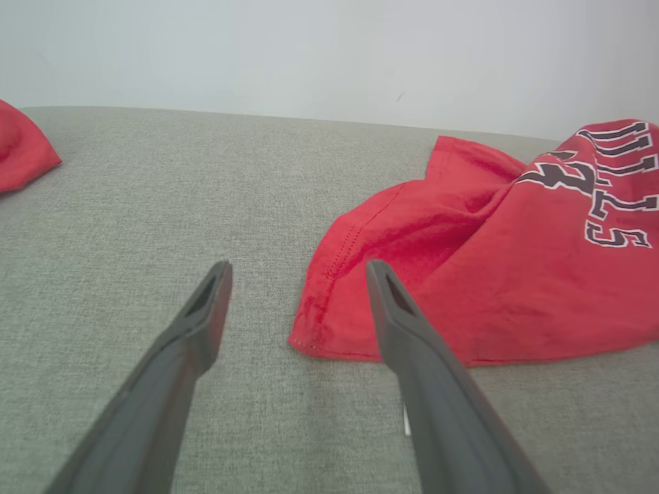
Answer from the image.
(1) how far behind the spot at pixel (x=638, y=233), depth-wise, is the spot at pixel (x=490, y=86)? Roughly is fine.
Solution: About 351 mm
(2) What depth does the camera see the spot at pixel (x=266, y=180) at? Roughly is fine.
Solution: About 266 mm
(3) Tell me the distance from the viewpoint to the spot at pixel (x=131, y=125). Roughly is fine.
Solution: About 327 mm
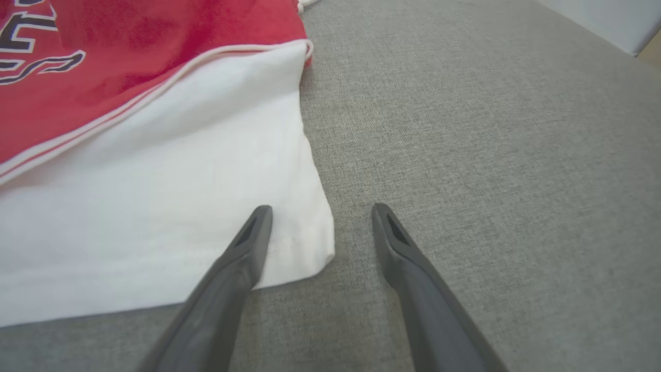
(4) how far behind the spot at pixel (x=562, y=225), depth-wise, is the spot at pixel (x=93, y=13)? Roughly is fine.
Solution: About 25 mm
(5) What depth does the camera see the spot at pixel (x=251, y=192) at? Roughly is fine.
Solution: About 107 mm
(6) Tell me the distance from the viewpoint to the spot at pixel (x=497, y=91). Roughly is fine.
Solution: About 138 mm
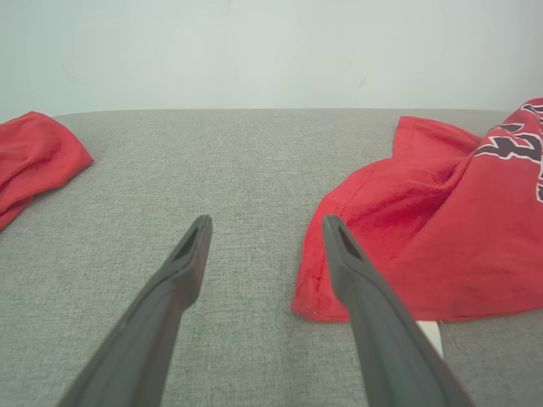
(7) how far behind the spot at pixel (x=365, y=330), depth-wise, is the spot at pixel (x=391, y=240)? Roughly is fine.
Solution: About 128 mm
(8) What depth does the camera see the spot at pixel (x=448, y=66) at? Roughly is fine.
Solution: About 586 mm
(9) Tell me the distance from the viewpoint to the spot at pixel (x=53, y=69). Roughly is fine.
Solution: About 520 mm
